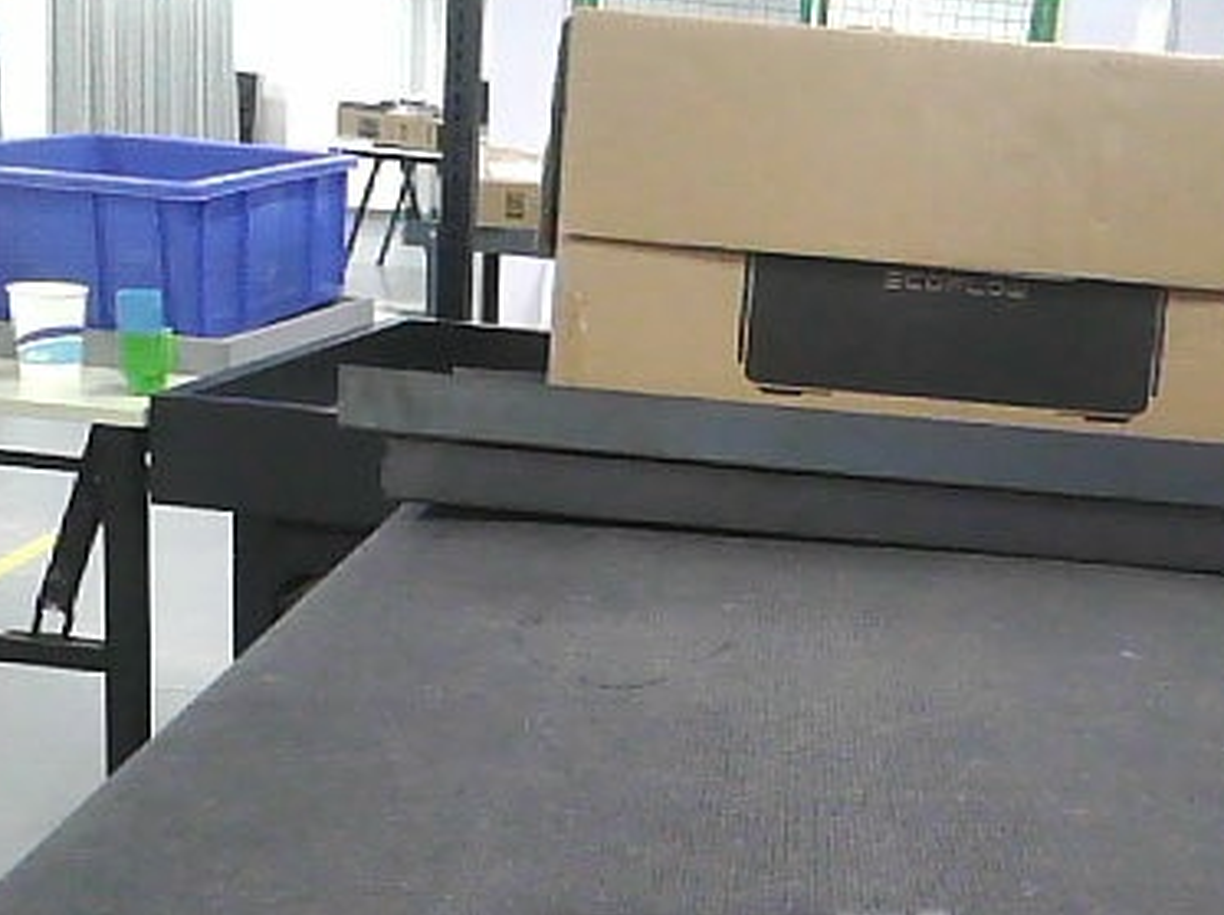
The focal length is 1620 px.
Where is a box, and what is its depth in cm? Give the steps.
Location: (831, 221)
Opposite edges: (945, 416), (975, 43)
Size in the image = √((975 − 945)² + (416 − 43)²) = 374 px
Physical size ≈ 21.6 cm
Depth = focal length × physical size / size in the image = 1620 × 21.6 / 374 = 93.6 cm
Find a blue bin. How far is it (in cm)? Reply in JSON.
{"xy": [228, 224], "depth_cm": 159.1}
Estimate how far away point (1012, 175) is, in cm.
93.4
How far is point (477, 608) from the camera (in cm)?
80.3
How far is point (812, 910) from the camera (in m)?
0.52
